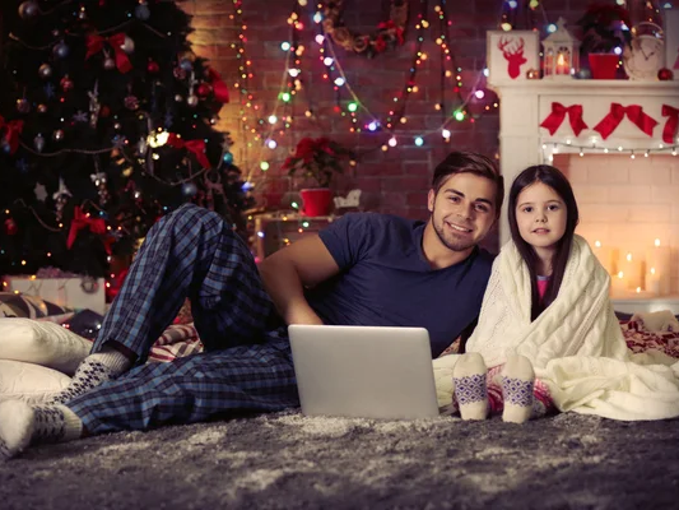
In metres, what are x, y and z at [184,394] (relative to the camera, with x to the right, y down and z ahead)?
(-0.33, 0.30, 2.26)

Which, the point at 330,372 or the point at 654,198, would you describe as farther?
the point at 654,198

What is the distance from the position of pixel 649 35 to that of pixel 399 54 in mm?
1266

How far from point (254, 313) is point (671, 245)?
3.34 meters

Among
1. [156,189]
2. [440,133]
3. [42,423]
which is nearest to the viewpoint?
[42,423]

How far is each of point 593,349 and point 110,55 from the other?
2.89 metres

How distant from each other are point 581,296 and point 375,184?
10.6 ft

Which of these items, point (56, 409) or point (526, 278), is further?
point (526, 278)

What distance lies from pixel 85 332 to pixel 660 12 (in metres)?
3.30

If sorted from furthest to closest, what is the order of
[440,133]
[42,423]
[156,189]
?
1. [440,133]
2. [156,189]
3. [42,423]

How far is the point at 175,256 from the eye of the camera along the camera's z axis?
2.36 meters

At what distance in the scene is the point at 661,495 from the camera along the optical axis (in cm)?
172

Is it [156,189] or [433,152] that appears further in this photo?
[433,152]

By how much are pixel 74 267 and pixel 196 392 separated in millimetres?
2556

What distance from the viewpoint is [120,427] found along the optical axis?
2.20 m

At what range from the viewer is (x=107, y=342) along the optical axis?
7.45 ft

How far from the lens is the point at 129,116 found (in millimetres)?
4705

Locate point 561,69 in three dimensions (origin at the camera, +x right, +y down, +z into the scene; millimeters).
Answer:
(1065, -890, 5114)

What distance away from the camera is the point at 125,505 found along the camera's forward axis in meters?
1.70

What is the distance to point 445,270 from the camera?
2.66 meters

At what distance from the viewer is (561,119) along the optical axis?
5.13 m

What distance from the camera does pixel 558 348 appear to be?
2.45 meters

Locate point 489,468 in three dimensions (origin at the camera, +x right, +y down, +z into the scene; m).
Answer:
(0.27, 0.38, 1.91)
